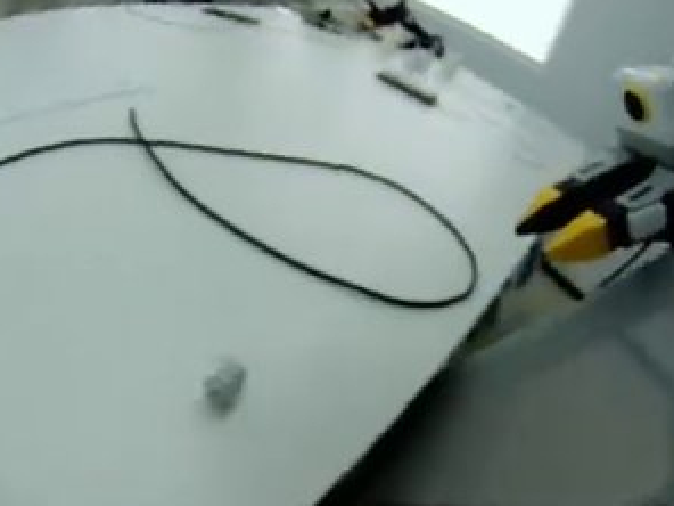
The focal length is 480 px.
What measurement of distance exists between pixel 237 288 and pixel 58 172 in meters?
0.25

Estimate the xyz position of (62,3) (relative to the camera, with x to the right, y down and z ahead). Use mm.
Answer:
(-1810, -1892, 2725)

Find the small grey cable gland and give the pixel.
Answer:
(222,384)

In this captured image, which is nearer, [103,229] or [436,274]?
[103,229]

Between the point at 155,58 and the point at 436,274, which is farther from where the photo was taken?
the point at 155,58

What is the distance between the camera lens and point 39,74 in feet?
2.10

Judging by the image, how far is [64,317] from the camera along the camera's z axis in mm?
316

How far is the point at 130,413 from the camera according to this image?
0.918ft

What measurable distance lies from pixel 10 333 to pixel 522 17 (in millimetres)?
2634

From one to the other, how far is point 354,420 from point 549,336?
17.3cm

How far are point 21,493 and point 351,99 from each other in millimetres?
903

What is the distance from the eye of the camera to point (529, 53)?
227.1 centimetres

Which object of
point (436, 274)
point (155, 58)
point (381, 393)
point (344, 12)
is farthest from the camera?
point (344, 12)

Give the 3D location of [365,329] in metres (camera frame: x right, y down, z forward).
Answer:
(0.026, 0.067, 0.430)

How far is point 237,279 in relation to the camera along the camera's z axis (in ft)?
1.38

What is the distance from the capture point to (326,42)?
1.38 metres

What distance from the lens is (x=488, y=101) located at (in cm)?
158.8

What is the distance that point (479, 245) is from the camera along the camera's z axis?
0.66m
